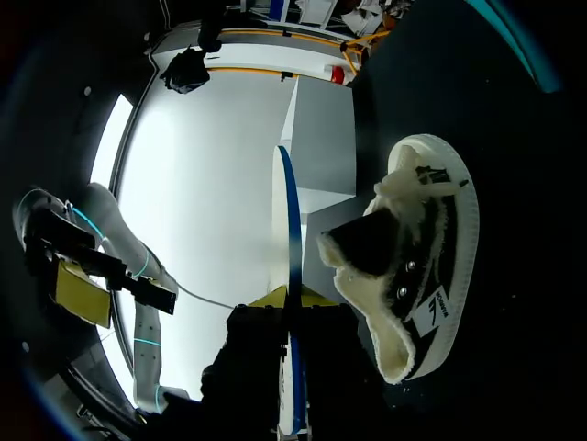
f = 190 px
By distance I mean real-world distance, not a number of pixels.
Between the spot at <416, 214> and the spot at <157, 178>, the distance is 1.98 m.
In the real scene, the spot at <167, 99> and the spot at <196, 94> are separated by 0.38 m, point to point.
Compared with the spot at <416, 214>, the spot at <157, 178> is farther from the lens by 1.35 m.
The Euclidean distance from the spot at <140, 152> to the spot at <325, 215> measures 2.01 m.
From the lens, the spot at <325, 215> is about 0.56 m away.
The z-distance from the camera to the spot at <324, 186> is 0.37 m.
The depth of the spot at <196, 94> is 1.59 m.
